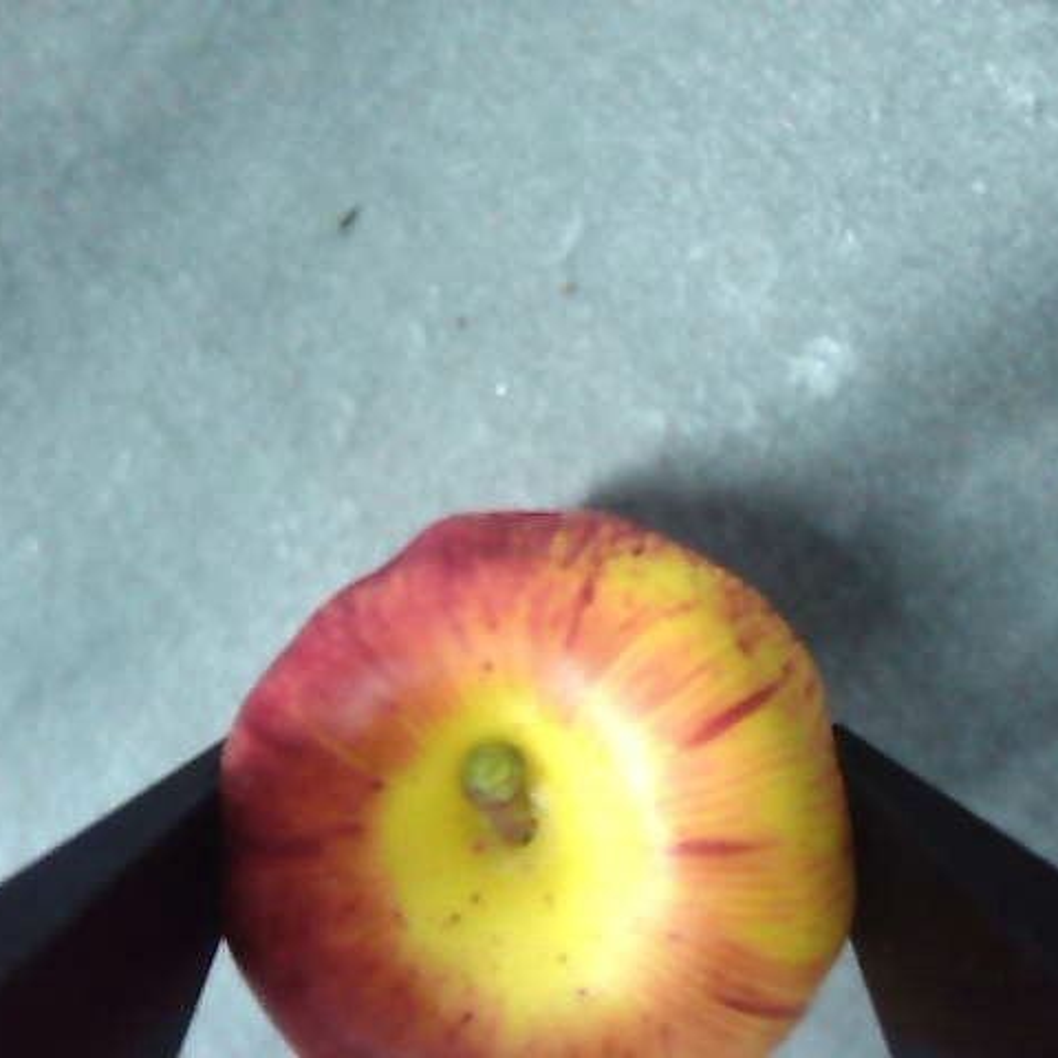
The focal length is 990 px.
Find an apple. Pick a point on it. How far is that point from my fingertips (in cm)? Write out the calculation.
Where the fingertips would meet: pixel (539, 764), depth: about 12.3 cm
Apple: pixel (536, 785), depth: about 9.4 cm
Ahead = object depth - fingertip depth = 9.4 - 12.3 = -2.9 cm
Right of the fingertips: about 0.0 cm
Down from the fingertips: about -0.5 cm
Straight-line distance = sqrt(ahead^2 + right^2 + down^2) = sqrt((-2.9)^2 + 0.0^2 + (-0.5)^2) = 2.9 cm
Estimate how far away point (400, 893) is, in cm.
9.1
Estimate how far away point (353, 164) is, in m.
0.163
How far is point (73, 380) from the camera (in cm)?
17.2
